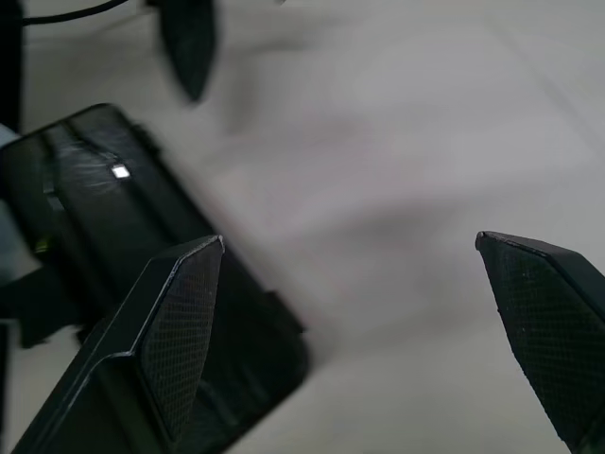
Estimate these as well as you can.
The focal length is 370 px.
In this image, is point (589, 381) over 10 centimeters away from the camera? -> No.
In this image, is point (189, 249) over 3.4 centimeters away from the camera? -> Yes.
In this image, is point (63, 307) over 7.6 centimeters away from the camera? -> Yes.
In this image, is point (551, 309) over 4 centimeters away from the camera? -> Yes.
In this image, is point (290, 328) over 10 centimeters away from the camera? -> Yes.
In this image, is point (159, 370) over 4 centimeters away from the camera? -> Yes.
